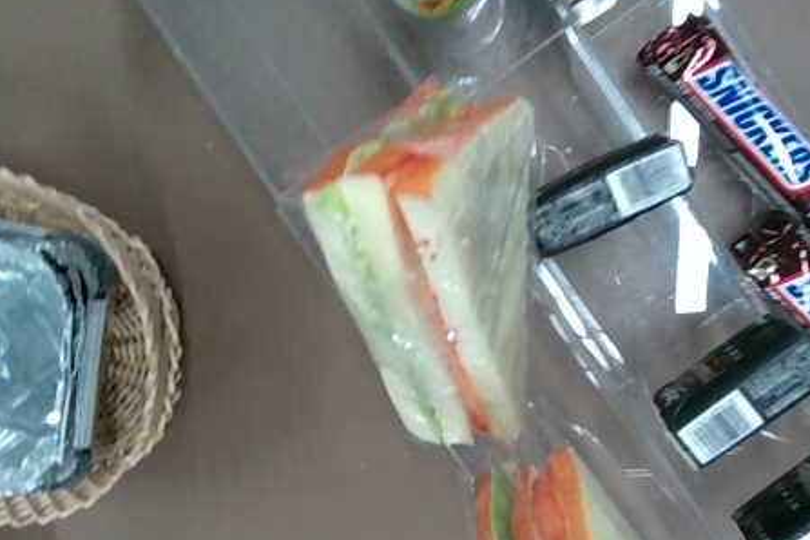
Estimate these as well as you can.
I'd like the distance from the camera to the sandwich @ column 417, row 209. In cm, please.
18.7
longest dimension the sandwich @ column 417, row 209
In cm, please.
13.7
